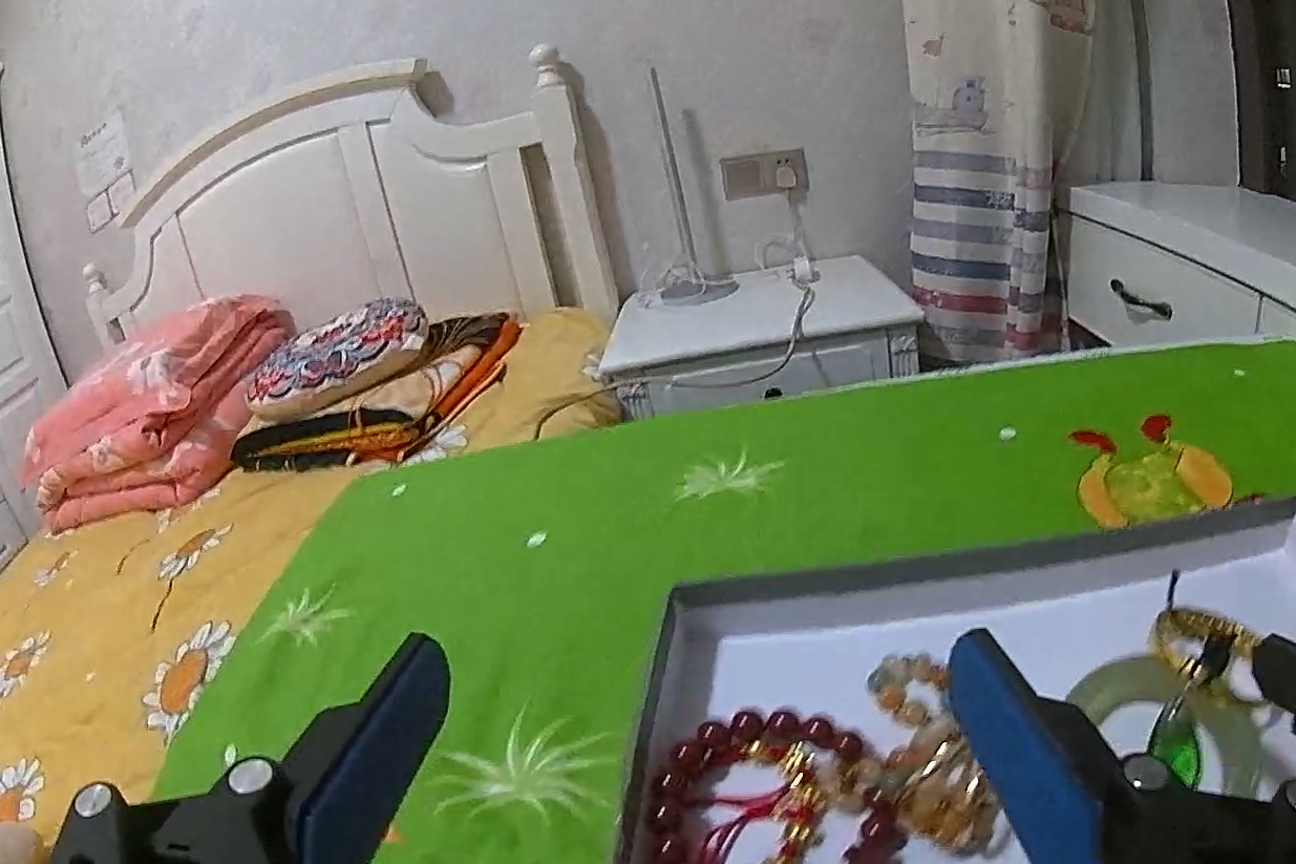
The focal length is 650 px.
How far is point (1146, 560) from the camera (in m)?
0.218
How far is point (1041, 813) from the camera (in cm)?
7.2
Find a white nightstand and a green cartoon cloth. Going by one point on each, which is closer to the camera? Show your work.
White nightstand: pixel (675, 358), depth ≈ 100.0 cm
Green cartoon cloth: pixel (540, 562), depth ≈ 32.7 cm
Comparison: 32.7 < 100.0
Answer: green cartoon cloth
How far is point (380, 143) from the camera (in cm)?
113.2
